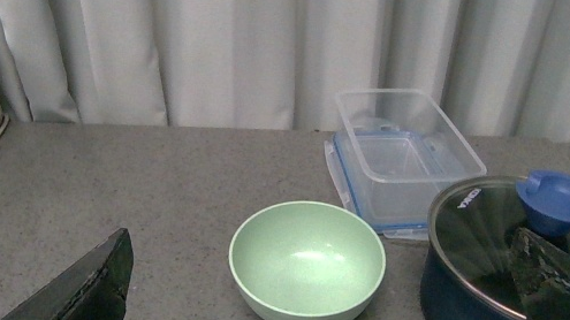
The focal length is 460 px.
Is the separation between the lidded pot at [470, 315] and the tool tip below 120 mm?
no

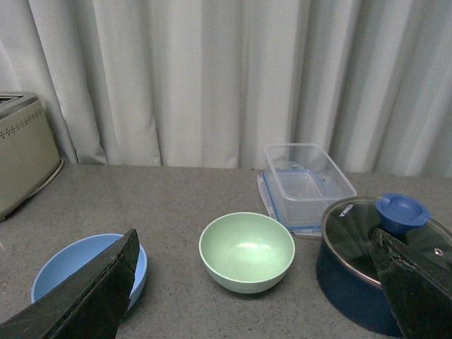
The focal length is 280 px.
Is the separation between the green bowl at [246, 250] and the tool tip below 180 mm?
no

